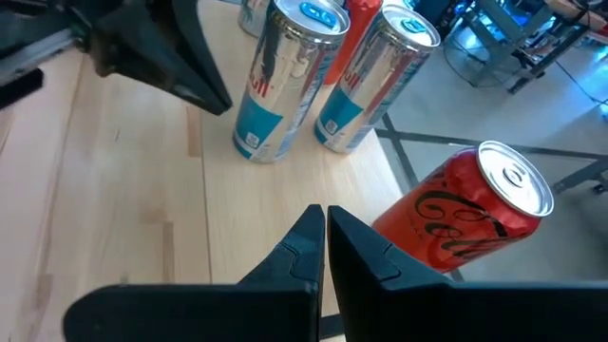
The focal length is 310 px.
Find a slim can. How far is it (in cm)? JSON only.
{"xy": [400, 41], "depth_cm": 22.7}
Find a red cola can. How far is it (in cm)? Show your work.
Position in the image: (476, 208)
Endpoints: (433, 172), (497, 248)
Apparent span = sqrt((497 - 433)^2 + (248 - 172)^2) = 99 px
Actual span ≈ 6.0 cm
Distance = focal length * actual span / apparent span = 310 * 6.0 / 99 = 18.8 cm
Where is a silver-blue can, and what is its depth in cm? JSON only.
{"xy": [307, 25], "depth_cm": 18.5}
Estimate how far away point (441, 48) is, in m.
3.144
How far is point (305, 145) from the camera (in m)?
0.312
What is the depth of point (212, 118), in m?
0.291
